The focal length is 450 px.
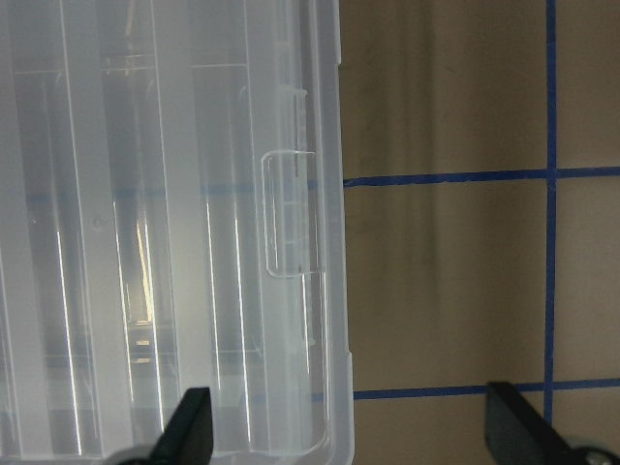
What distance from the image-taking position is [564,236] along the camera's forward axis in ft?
1.618

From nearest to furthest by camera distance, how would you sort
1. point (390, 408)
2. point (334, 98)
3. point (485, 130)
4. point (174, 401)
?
point (334, 98) → point (174, 401) → point (485, 130) → point (390, 408)

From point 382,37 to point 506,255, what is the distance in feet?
0.884

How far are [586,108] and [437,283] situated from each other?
0.245 meters

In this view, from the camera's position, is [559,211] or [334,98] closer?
[334,98]

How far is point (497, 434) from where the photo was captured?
0.446ft

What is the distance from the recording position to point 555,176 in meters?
0.486

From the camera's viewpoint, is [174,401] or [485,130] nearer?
[174,401]

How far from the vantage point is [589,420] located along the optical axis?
51.5 cm

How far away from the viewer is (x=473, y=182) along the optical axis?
1.596 feet

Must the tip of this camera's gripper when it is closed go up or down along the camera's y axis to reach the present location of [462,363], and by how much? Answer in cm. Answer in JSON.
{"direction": "down", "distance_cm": 9.0}

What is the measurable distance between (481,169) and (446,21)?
15.8cm

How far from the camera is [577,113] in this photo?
0.479 meters

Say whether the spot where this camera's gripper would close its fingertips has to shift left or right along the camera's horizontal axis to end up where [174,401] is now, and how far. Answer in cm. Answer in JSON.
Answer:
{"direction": "left", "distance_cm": 12.4}

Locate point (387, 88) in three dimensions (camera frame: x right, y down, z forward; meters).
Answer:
(0.080, -0.152, 0.476)

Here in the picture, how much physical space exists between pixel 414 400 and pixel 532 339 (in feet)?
0.490

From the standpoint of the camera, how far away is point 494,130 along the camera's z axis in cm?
48.1

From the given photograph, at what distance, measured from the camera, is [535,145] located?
0.483 meters

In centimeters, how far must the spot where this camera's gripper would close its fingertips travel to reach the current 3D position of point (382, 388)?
37.6

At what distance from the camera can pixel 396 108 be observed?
0.478m

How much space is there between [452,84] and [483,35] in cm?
5.9

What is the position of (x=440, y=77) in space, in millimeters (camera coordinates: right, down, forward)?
(135, -163, 475)

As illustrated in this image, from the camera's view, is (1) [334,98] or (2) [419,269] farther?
(2) [419,269]

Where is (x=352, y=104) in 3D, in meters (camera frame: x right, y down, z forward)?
(0.042, -0.136, 0.477)

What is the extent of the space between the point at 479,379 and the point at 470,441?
75mm

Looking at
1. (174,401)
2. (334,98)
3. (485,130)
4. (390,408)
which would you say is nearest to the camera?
(334,98)

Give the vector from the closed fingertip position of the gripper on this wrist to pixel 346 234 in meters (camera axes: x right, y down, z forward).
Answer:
(0.026, -0.055, 0.332)
